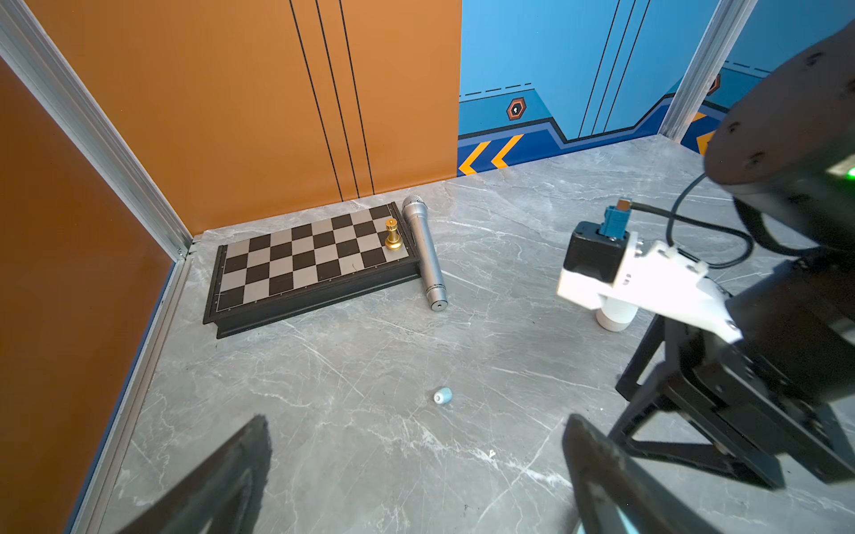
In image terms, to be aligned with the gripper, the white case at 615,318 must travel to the left.
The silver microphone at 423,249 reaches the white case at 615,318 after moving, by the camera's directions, 25 centimetres right, 9 centimetres down and 10 centimetres back.
